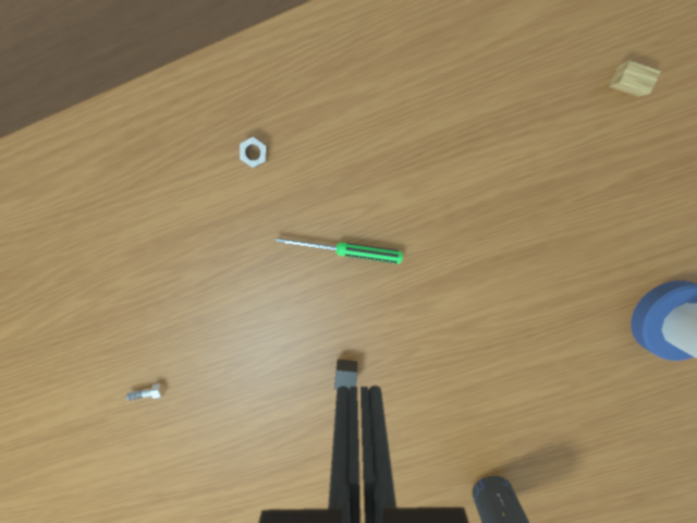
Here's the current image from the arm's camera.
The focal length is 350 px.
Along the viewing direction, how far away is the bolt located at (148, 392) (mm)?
428 mm
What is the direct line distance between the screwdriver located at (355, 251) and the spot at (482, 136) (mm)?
175 mm
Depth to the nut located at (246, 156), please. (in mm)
356 mm
